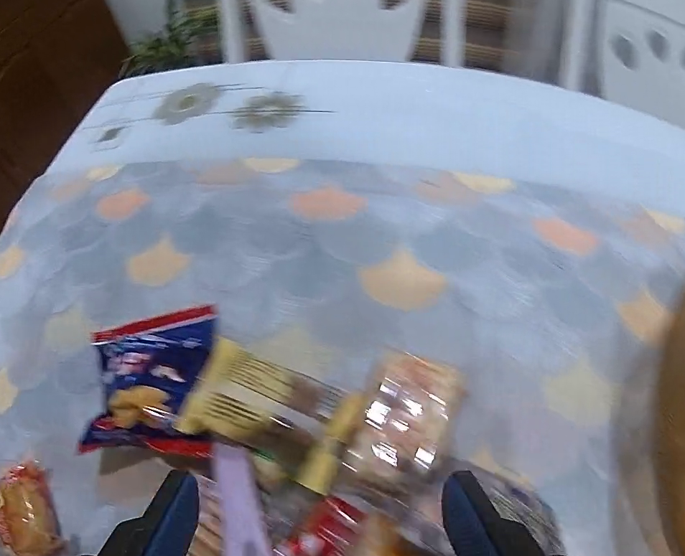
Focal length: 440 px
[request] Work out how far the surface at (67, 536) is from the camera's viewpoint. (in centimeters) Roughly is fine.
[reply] The surface at (67, 536) sits about 22 centimeters away.
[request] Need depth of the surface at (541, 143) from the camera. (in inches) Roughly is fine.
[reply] Estimated at 16 inches.
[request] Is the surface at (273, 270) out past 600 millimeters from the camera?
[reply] No.
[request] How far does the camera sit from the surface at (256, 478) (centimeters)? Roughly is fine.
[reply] Maybe 22 centimeters.
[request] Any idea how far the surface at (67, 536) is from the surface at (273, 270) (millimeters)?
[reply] Approximately 244 millimeters.
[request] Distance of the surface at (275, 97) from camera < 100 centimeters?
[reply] Yes.
